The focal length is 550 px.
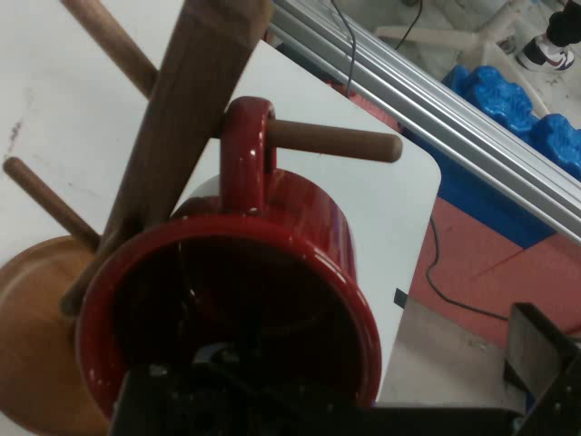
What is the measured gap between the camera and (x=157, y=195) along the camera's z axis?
0.718 feet

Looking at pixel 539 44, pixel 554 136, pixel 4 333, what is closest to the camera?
pixel 4 333

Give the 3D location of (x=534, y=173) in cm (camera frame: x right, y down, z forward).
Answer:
(37.3, -6.7, 84.9)

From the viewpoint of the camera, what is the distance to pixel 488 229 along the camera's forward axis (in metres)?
1.050

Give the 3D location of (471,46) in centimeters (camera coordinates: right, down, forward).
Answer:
(54.9, -51.9, 168.3)

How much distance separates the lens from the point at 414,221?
0.603m

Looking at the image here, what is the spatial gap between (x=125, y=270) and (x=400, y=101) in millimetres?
715

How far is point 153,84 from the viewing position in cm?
18.9

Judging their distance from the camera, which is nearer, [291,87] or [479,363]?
[291,87]

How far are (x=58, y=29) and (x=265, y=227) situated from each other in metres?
0.449

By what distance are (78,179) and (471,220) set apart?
30.83 inches

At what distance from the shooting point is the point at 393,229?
58.4cm

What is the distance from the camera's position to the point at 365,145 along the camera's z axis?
0.578 feet

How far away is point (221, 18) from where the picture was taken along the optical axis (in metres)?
0.155

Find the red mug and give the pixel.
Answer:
(264,272)

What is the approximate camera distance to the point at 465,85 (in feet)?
3.072

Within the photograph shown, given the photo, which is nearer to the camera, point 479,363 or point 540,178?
point 540,178

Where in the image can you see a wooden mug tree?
(195, 100)

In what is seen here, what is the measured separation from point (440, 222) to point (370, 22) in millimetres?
955
